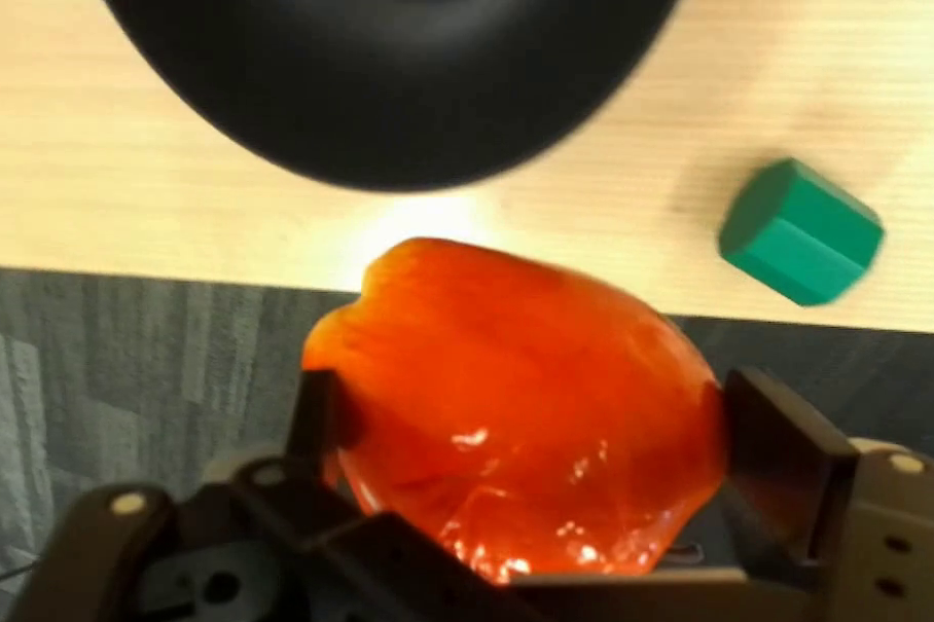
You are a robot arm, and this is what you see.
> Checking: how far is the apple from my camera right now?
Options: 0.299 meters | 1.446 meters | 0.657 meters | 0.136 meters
0.136 meters
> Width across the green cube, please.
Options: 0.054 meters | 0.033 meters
0.054 meters
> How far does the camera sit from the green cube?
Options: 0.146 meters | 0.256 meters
0.256 meters
